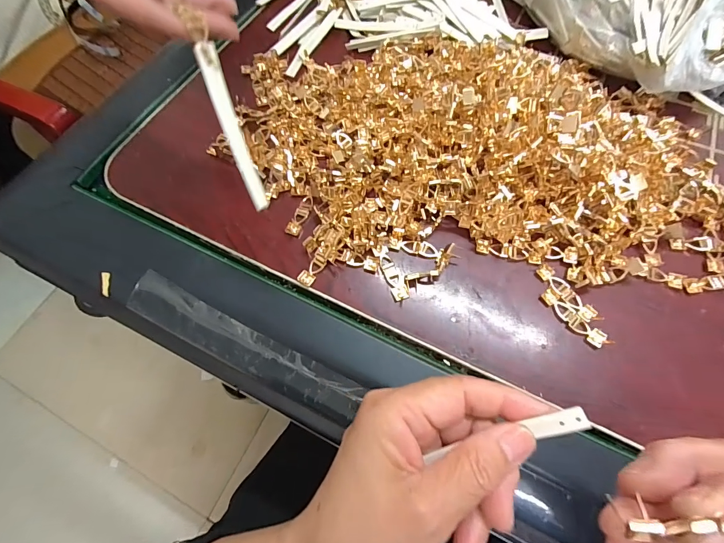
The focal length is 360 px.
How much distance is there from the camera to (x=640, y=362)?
258 millimetres

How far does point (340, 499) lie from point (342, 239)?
18.1cm

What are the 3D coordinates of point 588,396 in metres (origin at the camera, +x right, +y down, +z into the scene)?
(0.154, 0.085, 0.248)

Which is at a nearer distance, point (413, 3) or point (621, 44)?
point (621, 44)

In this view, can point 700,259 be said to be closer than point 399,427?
No

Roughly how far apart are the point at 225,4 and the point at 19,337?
4.102 feet

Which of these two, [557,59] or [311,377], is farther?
[557,59]

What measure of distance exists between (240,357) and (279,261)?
0.081 meters

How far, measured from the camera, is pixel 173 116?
0.356 meters

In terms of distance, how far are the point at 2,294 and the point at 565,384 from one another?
144.1 cm

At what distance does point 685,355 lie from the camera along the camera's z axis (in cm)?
26.1

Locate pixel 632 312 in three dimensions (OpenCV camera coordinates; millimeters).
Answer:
(201, 31, 271)

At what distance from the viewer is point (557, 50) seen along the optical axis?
0.389 m

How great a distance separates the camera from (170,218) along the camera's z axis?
1.004 ft

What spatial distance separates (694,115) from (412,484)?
44.0 centimetres

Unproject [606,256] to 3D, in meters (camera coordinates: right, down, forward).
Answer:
(0.193, -0.012, 0.286)

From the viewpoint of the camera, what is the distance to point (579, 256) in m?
0.281

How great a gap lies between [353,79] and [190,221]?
0.204 metres

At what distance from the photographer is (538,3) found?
38.2 cm

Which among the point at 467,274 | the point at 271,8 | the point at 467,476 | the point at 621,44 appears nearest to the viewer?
the point at 467,476

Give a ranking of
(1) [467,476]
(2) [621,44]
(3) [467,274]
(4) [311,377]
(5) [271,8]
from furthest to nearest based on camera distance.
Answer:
(5) [271,8], (2) [621,44], (3) [467,274], (4) [311,377], (1) [467,476]

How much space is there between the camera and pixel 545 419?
166mm

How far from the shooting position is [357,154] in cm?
31.6
